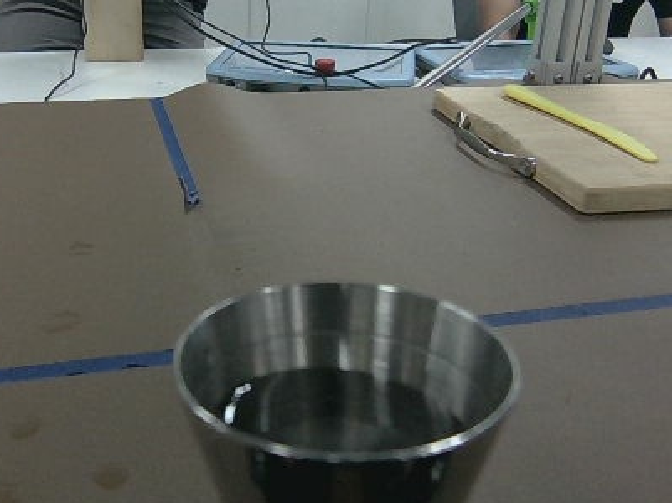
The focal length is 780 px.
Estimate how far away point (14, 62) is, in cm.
123.7
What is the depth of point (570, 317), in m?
0.366
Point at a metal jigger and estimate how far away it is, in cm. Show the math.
Position in the image: (342, 497)
Endpoints: (196, 436), (493, 436)
Apparent size = 493 − 196 = 297 px
Physical size ≈ 4.1 cm
Depth = focal length × physical size / apparent size = 780 × 4.1 / 297 = 10.8 cm
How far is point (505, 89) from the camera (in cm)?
65.5
